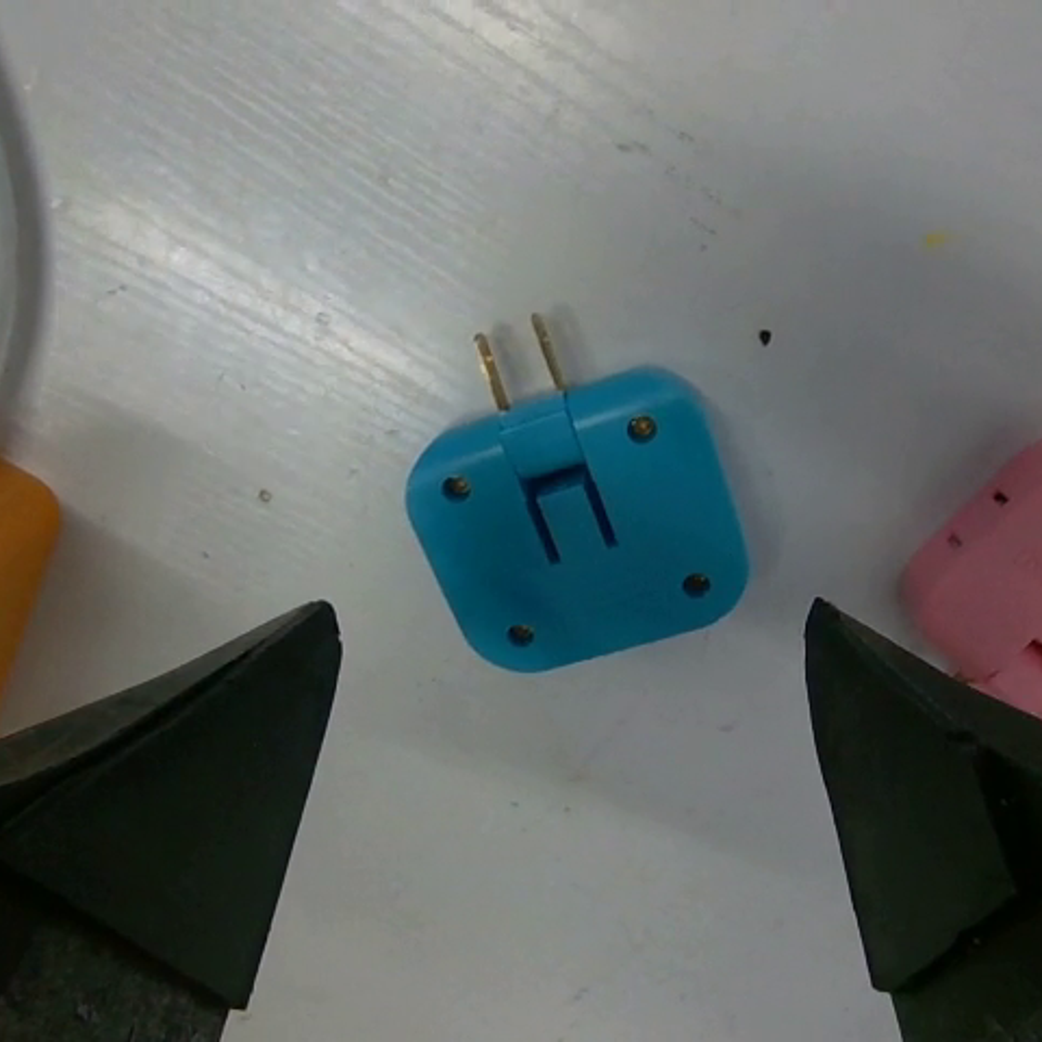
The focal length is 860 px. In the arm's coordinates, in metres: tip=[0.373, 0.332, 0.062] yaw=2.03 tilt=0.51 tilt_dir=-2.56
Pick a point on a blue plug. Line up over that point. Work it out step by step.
Blue plug: pixel (572, 515)
Spot straight below the gripper: (583, 550)
Error right in the picture ≈ -0.002 m
Error up in the picture ≈ 0.008 m
Picture right, in the arm's axes = (cos(yaw), sin(yaw)) = (cos(2.03), sin(2.03)) = (-0.443, 0.896)
Picture up, in the arm's axes = (-sin(yaw), cos(yaw)) = (-0.896, -0.443)
Move = error right * picture right + error up * picture up = -0.002 * (-0.443, 0.896) + 0.008 * (-0.896, -0.443) = (-0.006, -0.005) m
New position = tip + move = (0.373, 0.332) + (-0.006, -0.005) = (0.367, 0.327) m
Length of the move = sqrt((-0.006)^2 + (-0.005)^2) = 0.008 m
Lined up to begin with (within 0.02 m)? 0.008 < 0.02, so yes
